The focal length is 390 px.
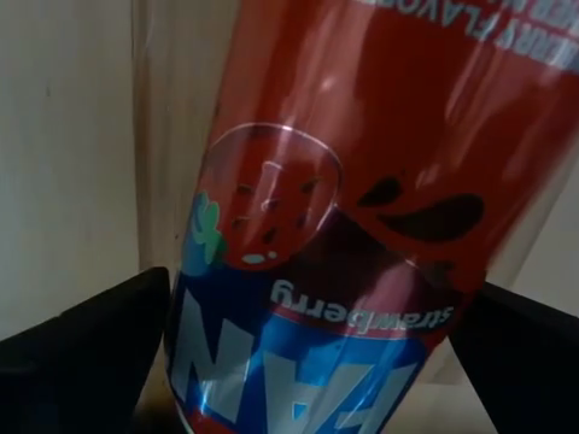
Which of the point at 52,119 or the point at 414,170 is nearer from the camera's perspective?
the point at 414,170

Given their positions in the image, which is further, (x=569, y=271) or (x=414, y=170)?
(x=569, y=271)

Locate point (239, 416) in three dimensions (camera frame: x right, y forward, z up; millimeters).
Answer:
(-10, 78, -41)

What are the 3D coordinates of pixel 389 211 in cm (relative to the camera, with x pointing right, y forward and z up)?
(1.6, 6.4, 0.1)

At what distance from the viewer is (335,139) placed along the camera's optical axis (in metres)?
0.062

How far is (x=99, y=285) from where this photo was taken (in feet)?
0.441

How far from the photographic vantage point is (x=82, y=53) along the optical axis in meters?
0.100

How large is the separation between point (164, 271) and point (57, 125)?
0.052 m

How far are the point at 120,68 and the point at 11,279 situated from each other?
8.5 cm

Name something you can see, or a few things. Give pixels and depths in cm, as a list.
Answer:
- red strawberry-soda can (368, 206): 6.4 cm

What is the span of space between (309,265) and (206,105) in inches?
2.50

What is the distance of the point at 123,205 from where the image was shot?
0.121 meters

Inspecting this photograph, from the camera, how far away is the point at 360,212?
6.4 centimetres

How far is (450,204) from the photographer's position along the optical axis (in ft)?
0.211

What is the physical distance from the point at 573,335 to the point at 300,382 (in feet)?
0.159

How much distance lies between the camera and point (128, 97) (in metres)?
0.106

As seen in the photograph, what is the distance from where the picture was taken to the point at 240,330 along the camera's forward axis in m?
0.074
